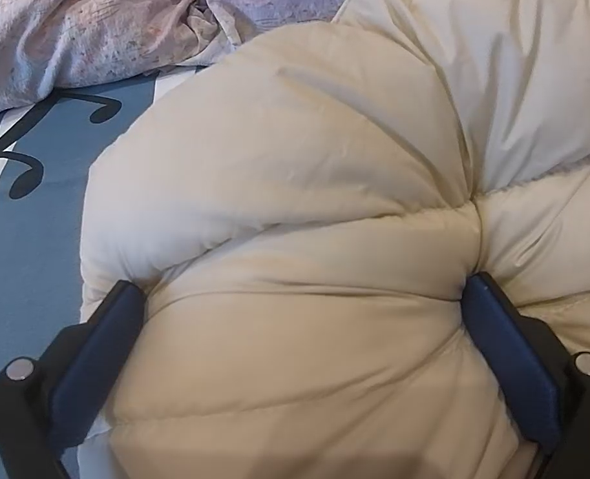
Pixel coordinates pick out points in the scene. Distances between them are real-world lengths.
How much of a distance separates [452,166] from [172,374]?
84 mm

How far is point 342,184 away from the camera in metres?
0.09

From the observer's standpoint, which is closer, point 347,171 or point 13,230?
point 347,171

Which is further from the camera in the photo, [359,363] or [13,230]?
[13,230]

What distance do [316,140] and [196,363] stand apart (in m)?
0.06

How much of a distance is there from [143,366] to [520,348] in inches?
3.45

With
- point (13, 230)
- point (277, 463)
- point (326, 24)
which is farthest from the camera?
point (13, 230)

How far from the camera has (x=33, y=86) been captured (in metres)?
0.23

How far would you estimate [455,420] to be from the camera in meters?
0.08

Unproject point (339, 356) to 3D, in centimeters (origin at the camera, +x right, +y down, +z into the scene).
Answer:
(0.9, 2.5, 8.1)

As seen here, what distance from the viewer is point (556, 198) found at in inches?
3.74

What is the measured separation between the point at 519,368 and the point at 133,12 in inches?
10.68

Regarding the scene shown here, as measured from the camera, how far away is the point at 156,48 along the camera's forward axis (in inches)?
9.02

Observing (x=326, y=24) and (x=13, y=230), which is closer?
(x=326, y=24)

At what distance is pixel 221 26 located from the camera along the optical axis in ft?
0.79

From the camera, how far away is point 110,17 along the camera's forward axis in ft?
0.68

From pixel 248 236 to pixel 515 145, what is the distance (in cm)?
7.2

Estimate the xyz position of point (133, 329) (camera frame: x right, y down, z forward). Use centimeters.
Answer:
(-4.1, 2.4, 9.5)

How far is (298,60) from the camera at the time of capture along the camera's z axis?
0.283ft

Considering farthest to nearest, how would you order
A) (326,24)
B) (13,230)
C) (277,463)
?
1. (13,230)
2. (326,24)
3. (277,463)

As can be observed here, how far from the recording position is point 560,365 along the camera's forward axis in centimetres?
6.9

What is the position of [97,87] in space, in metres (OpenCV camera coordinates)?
(-0.145, -0.105, 0.247)

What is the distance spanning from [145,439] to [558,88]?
0.427 feet
